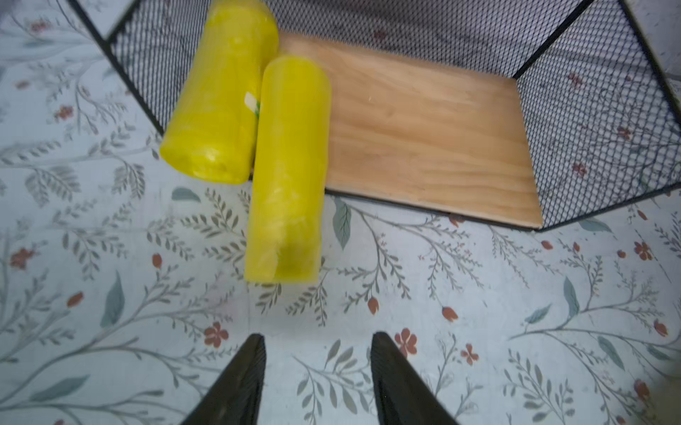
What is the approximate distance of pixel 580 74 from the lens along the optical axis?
275 millimetres

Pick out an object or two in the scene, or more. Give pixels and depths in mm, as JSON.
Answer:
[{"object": "inner yellow roll", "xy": [221, 103], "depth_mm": 145}, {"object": "outer yellow roll", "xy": [289, 165], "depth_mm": 138}, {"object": "floral mat", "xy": [478, 294], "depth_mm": 174}]

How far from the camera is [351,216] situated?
186mm

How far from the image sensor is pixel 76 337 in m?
0.142

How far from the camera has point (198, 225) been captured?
0.566 ft

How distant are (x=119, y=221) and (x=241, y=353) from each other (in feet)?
0.509

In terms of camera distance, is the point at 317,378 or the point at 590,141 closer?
the point at 317,378

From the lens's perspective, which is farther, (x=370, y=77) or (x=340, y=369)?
(x=370, y=77)

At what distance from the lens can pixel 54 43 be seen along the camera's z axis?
21.8 centimetres

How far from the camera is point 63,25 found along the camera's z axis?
0.227 m

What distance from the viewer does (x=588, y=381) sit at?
161mm

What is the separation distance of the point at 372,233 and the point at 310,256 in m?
0.064

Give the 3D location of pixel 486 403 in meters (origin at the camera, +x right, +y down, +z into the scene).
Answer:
(0.104, 0.115, 0.151)

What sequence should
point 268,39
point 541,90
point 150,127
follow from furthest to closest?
point 541,90 → point 150,127 → point 268,39

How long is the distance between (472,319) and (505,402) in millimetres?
47

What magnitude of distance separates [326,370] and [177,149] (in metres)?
0.154

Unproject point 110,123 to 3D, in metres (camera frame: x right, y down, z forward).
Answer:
(-0.174, -0.067, 0.194)

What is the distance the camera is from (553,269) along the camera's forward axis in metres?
0.187
